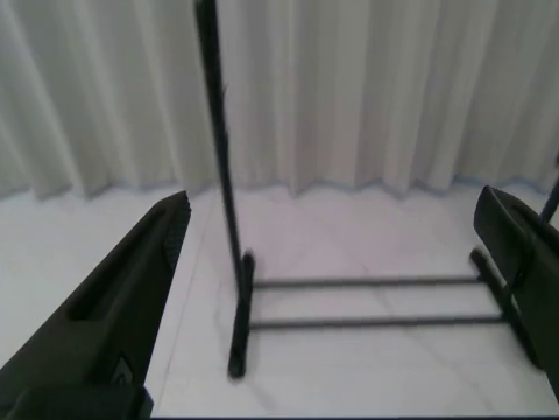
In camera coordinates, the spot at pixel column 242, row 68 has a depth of 1241 millimeters.
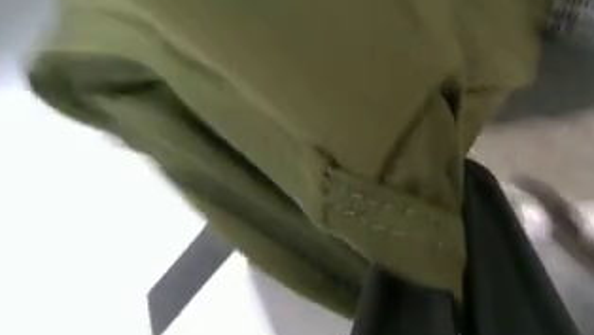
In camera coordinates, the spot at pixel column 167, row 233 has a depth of 737 millimeters.
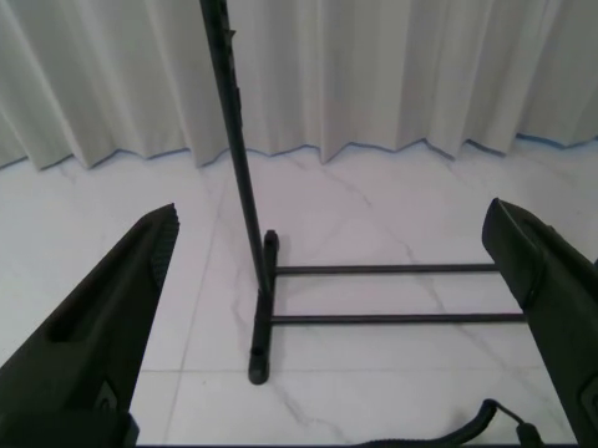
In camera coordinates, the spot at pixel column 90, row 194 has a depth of 1269 millimeters.
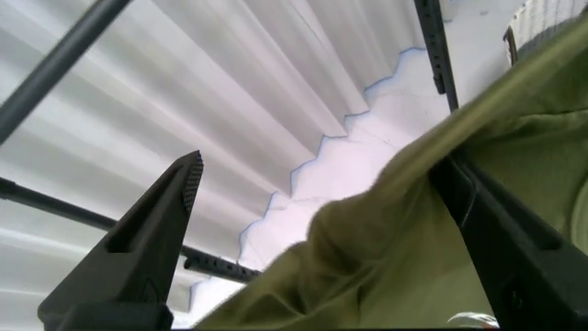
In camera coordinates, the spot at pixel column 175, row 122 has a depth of 1051 millimeters.
